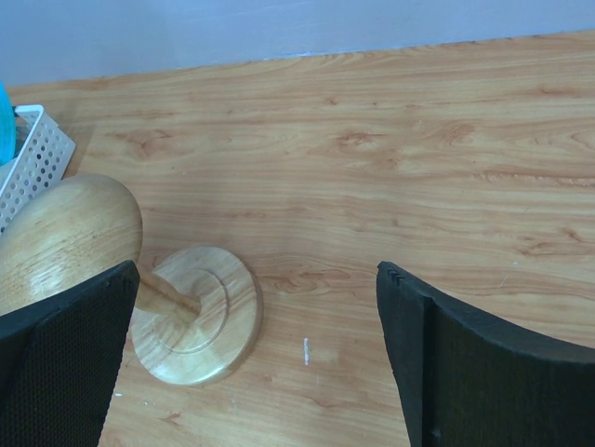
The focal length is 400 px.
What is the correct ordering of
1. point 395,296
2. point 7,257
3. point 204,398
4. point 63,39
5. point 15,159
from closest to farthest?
point 395,296, point 7,257, point 204,398, point 15,159, point 63,39

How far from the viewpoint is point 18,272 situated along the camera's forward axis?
0.240m

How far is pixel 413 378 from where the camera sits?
0.113 meters

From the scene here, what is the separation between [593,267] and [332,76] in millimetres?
372

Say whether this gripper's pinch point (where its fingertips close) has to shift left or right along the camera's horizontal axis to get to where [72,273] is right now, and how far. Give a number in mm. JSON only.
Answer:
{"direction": "left", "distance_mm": 124}

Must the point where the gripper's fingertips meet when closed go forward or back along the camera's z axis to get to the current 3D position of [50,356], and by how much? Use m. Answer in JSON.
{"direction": "back", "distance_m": 0.061}

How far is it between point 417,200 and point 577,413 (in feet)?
1.315

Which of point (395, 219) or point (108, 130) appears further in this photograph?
point (108, 130)

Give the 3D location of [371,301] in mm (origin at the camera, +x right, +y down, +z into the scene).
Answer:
(74, 78, 410)

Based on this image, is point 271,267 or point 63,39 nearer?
point 271,267

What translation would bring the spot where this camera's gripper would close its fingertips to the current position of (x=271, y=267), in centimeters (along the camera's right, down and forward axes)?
(-1.6, 3.2, 30.6)

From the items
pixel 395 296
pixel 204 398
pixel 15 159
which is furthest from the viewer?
pixel 15 159

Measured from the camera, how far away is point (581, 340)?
1.155ft

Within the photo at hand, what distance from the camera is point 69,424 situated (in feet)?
0.315

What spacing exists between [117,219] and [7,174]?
1.396 feet

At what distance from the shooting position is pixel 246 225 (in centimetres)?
48.6

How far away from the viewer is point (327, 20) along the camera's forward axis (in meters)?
0.525

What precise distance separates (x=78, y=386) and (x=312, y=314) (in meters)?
0.332

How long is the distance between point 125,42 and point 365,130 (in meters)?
0.414

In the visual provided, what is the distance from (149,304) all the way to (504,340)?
31.8 centimetres

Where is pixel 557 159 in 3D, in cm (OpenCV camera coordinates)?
(26.7, -6.6, 42.4)

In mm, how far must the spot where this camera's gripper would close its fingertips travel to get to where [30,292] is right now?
173

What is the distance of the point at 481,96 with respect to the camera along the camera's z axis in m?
0.479

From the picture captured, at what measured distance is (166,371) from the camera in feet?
1.342

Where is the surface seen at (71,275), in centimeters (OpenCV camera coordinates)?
(-13.9, 3.2, 23.6)

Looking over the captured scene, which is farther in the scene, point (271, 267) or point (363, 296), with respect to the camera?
point (271, 267)

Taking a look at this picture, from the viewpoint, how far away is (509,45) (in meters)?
0.499
